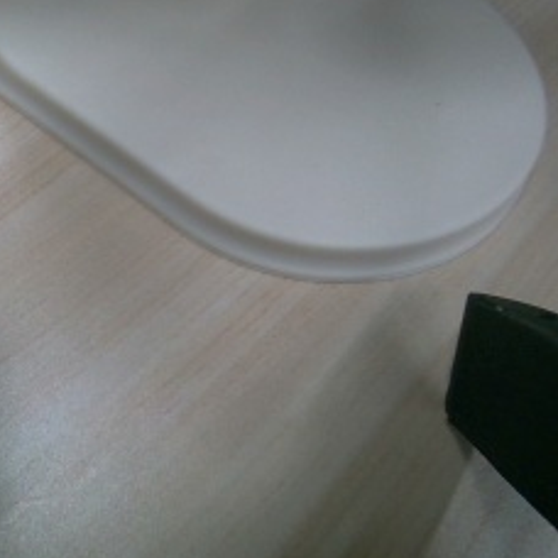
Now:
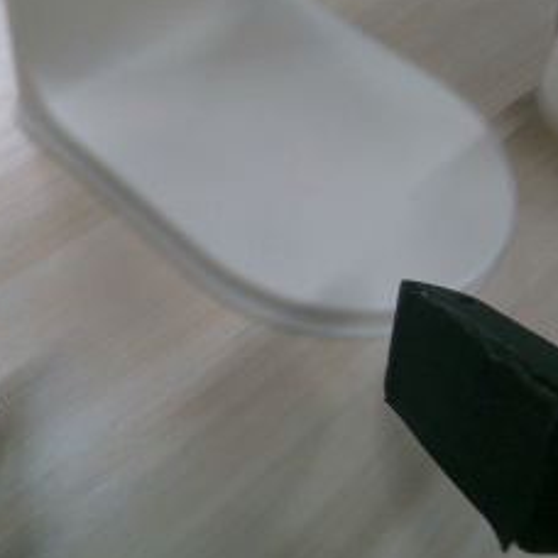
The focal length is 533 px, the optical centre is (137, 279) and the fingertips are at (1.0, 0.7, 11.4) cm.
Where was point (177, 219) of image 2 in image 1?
[151, 158]
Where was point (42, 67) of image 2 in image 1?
out of view
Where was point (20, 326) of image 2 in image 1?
out of view
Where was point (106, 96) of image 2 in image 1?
[57, 26]
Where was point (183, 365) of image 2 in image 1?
[172, 324]
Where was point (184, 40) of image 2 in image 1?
out of view
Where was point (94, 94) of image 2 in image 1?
[42, 27]
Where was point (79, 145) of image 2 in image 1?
[33, 87]
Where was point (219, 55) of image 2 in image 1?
out of view
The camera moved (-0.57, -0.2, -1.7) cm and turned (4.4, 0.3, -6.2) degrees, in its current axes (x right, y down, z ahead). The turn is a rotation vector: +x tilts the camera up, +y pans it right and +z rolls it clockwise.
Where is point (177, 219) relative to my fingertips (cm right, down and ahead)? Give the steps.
Match in image 1: (151, 158)
Lens distortion: small
Without the rotation = (151, 158) rotated by (-4.4, -0.3, 6.2) degrees = (159, 202)
Shift in x = 159 - 177 = -18 px
Pixels from centre = 159 - 137 = 22 px
Depth = (focal length * move right - pixels from centre * move ahead) / shift = (533 * (-0.57) - 22 * (-1.7)) / (-18) = (-303.81 - (-37.4)) / (-18) = -266.41 / (-18) = 14.8 cm
Right of the camera = (x - centre x) * depth / focal length = (177 - 137) * 14.8 / 533 = 1.1 cm
Down from the camera = (y - centre y) * depth / focal length = (219 - 279) * 14.8 / 533 = -1.7 cm
Offset = (right, down, depth) - fingertips = (1.1, -1.7, 14.8) - (1.0, 0.7, 11.4) = (0.1, -2.4, 3.4) cm
If I closed now, would that point be between the fingertips? no
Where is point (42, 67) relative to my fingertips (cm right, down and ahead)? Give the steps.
Match in image 1: out of view, so can't triangulate
Estimated depth ≈ 15.2 cm
Right of the camera = (x - centre x) * depth / focal length = (42 - 137) * 15.2 / 533 = -2.7 cm
Down from the camera = (y - centre y) * depth / focal length = (67 - 279) * 15.2 / 533 = -6.0 cm
Offset = (right, down, depth) - fingertips = (-2.7, -6.0, 15.2) - (1.0, 0.7, 11.4) = (-3.7, -6.7, 3.8) cm
If I closed now, would that point be between the fingertips? no
